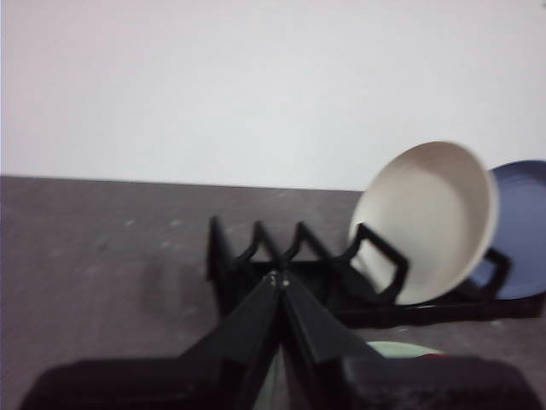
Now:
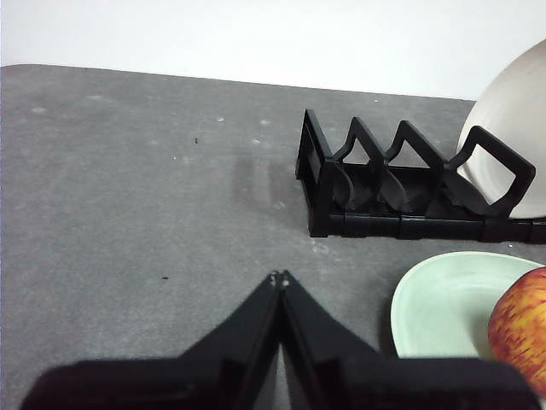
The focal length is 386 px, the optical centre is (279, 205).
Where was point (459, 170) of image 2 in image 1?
[351, 262]
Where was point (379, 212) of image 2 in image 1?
hidden
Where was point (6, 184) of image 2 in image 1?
out of view
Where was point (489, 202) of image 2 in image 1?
[377, 292]
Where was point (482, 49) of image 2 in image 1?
[364, 150]
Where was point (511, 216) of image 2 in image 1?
[397, 303]
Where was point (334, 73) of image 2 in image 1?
[242, 172]
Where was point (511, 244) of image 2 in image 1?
[402, 328]
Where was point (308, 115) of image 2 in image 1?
[213, 222]
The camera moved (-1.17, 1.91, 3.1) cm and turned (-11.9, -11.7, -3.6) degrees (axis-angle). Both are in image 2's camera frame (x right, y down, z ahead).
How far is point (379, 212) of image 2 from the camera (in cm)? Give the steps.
In image 1: hidden, so can't triangulate
Depth by eye ≈ 37.0 cm
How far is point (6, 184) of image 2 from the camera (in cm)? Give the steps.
In image 1: out of view, so can't triangulate
Depth by eye ≈ 35.9 cm
